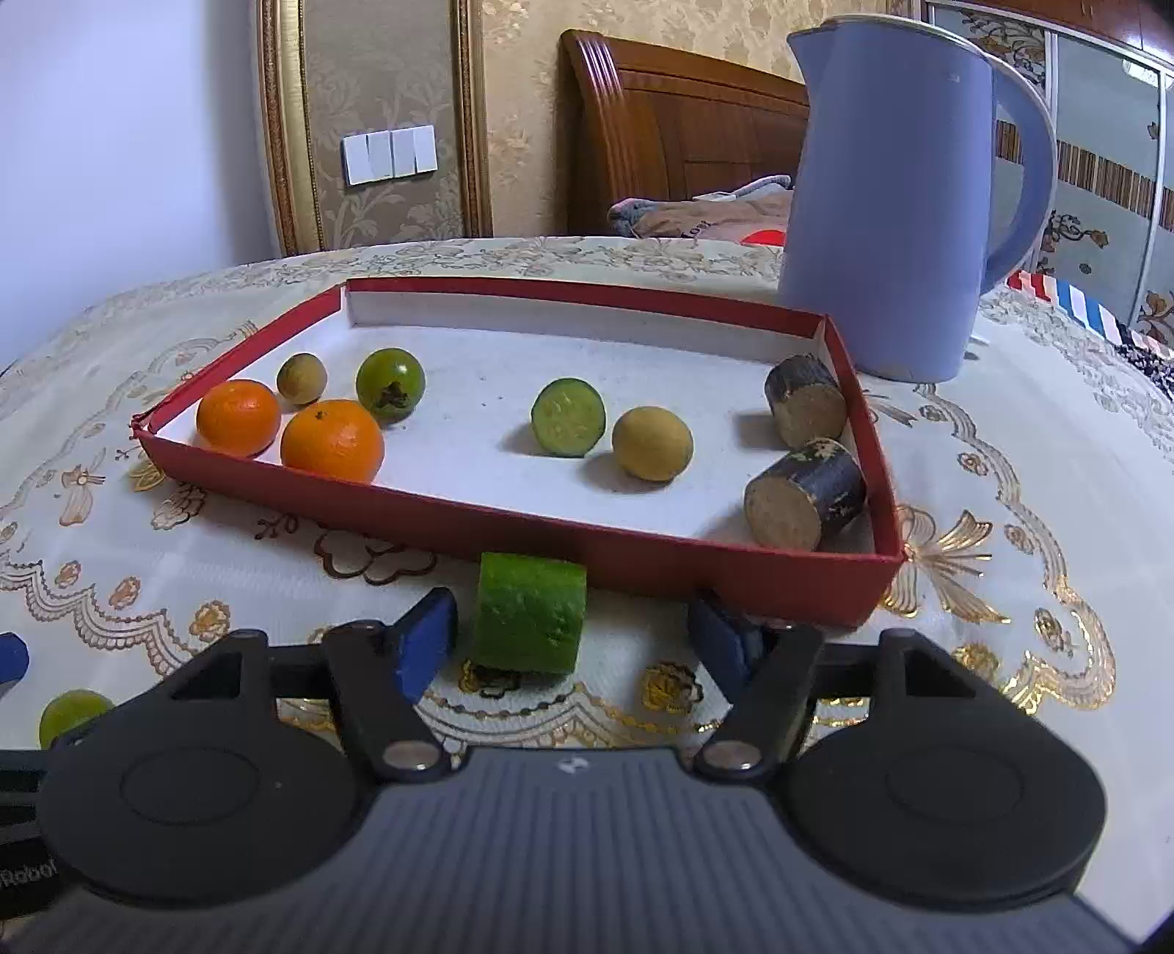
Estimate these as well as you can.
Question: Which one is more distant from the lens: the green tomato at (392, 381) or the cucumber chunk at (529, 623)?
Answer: The green tomato.

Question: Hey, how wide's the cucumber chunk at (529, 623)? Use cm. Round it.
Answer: 3 cm.

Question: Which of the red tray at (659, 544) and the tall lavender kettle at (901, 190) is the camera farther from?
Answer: The tall lavender kettle.

